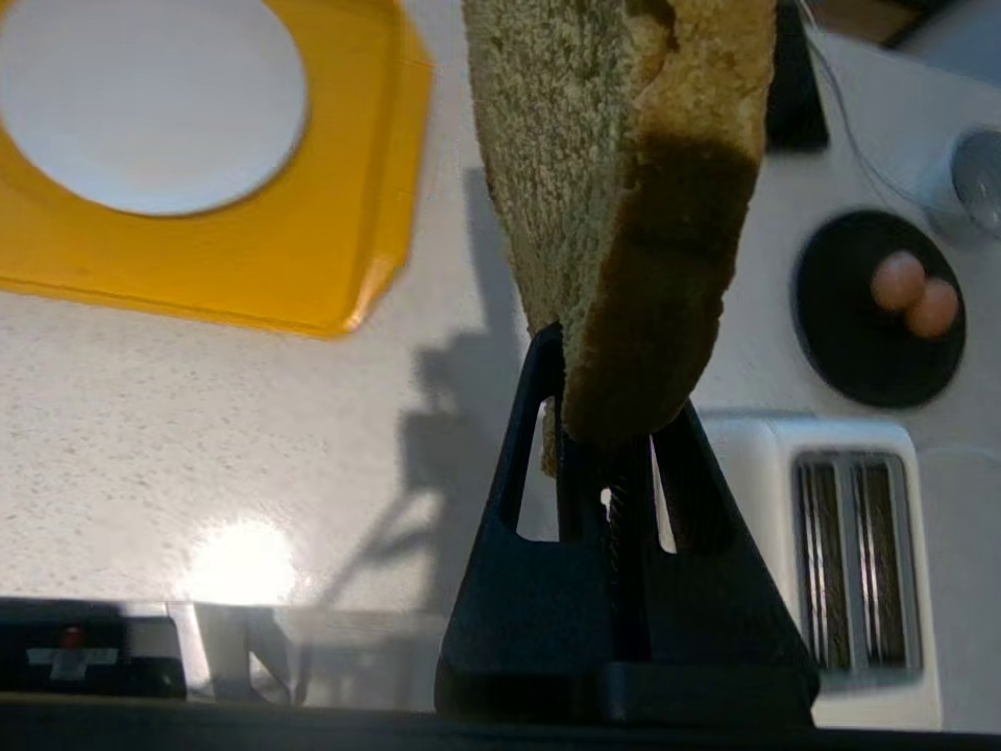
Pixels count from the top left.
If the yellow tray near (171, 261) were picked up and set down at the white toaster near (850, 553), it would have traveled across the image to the right.
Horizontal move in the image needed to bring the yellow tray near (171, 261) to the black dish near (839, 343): right.
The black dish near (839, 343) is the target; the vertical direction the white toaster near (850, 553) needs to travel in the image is up.
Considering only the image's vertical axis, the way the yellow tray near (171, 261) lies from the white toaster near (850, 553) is up.
